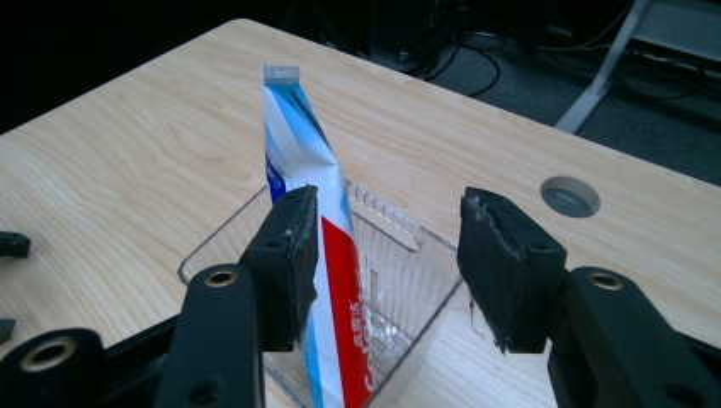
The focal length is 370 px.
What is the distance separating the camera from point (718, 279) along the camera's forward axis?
0.27 metres

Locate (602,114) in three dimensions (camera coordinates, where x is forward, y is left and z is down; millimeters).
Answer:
(1437, -952, -349)

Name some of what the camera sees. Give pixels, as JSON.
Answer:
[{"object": "tube", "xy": [318, 255]}, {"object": "clear bin", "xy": [400, 247]}]

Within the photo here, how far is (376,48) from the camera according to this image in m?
1.71

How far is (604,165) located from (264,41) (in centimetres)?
46.3

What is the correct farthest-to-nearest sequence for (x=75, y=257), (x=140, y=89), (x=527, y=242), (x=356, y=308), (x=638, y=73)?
(x=638, y=73) → (x=140, y=89) → (x=75, y=257) → (x=356, y=308) → (x=527, y=242)

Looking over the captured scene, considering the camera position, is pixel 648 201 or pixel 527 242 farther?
pixel 648 201

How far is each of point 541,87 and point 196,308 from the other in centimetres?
177.4

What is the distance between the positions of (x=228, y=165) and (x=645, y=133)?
156.2cm

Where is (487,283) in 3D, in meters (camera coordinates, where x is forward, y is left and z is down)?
(0.086, -0.030, 0.019)

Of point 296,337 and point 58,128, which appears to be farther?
point 58,128

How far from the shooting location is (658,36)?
4.132ft

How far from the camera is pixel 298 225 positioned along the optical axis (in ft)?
0.28

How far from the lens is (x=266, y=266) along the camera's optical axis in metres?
0.07

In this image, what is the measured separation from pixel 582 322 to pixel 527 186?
0.30 metres

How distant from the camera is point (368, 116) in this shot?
41.6 cm

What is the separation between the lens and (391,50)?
65.91 inches

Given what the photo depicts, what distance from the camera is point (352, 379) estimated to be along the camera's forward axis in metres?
0.15
